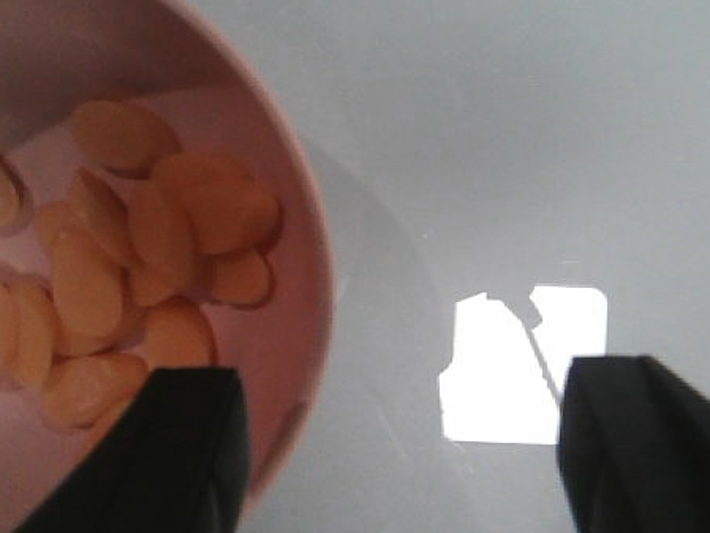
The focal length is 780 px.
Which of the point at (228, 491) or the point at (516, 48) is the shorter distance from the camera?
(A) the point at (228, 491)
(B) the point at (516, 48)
A

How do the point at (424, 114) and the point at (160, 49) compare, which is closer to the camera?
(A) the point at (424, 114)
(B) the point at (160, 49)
B

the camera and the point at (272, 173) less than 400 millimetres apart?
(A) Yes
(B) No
A

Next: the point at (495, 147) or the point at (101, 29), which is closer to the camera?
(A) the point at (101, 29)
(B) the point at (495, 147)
A

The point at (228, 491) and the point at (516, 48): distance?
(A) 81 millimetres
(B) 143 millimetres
B

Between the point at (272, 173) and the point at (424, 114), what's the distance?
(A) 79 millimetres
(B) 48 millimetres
B

